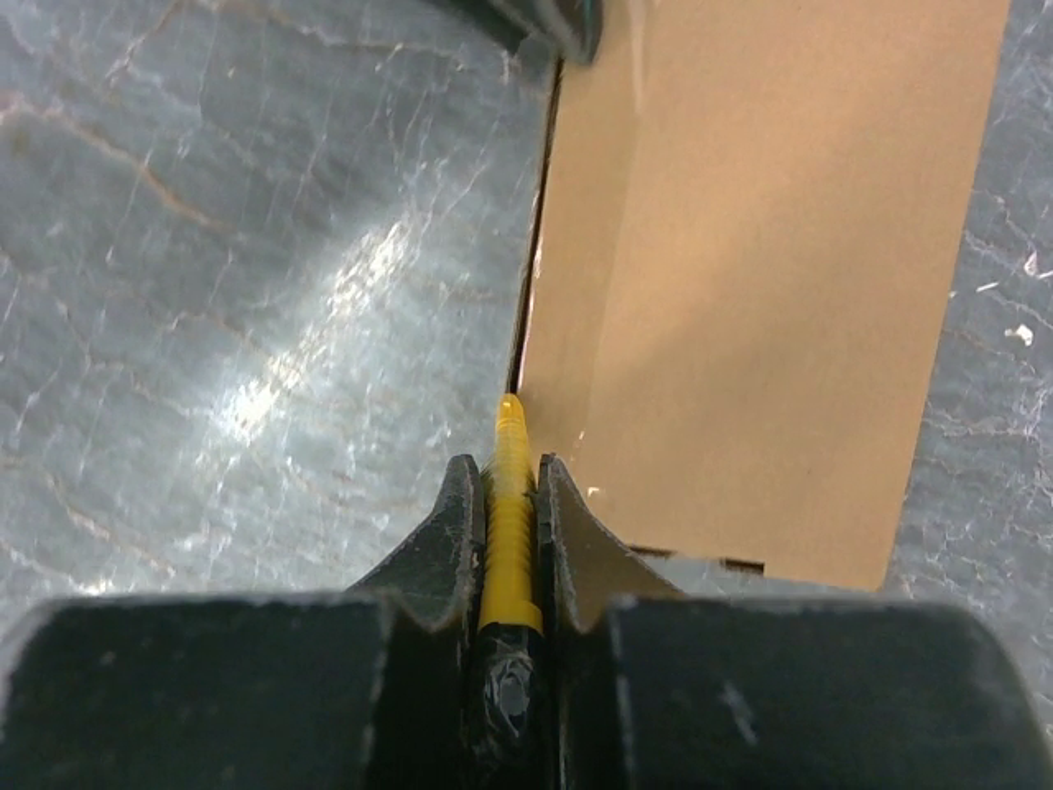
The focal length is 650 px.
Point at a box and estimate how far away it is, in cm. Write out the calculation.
Position in the image: (762, 163)
Edge pixels: (541, 215), (945, 300)
Apparent span = √((945 − 541)² + (300 − 215)²) = 413 px
Actual span ≈ 13.0 cm
Depth = focal length × actual span / apparent span = 650 × 13.0 / 413 = 20.5 cm
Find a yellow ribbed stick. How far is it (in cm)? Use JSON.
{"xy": [510, 604], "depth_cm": 9.1}
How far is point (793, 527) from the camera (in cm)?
20.9
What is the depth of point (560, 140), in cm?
19.5
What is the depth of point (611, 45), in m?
0.191
